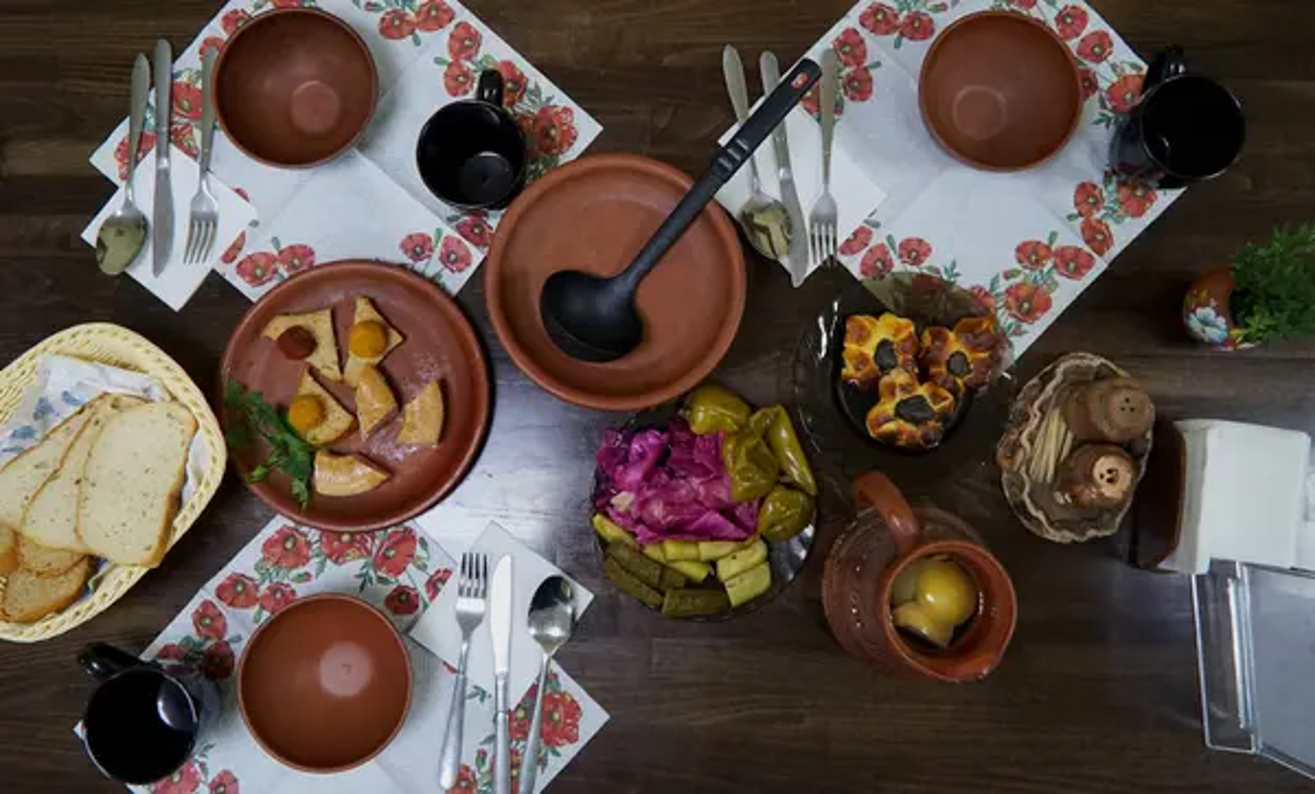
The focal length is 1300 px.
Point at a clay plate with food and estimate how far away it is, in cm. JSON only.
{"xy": [353, 395], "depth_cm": 115.1}
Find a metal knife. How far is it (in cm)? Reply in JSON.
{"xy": [163, 159], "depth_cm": 118.2}
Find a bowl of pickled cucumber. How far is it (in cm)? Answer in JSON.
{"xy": [704, 505], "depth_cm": 109.3}
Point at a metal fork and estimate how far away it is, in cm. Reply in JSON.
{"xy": [825, 200], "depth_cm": 115.4}
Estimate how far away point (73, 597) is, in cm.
111.9
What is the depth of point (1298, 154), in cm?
116.0
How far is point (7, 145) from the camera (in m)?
1.203
